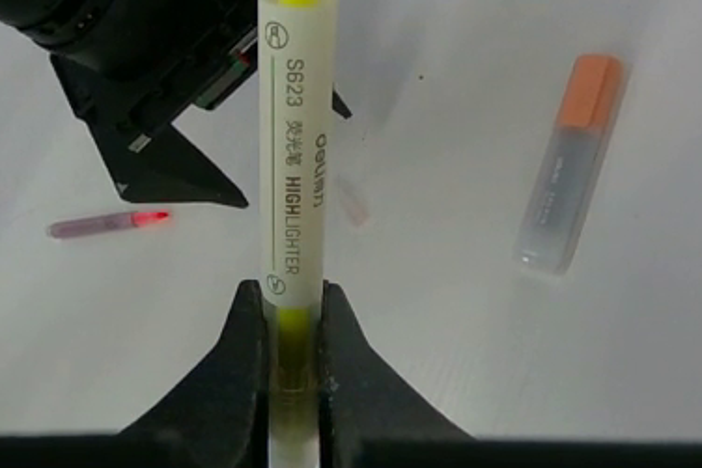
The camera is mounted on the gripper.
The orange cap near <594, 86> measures 2.5 cm across.
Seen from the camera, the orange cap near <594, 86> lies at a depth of 36.5 cm.
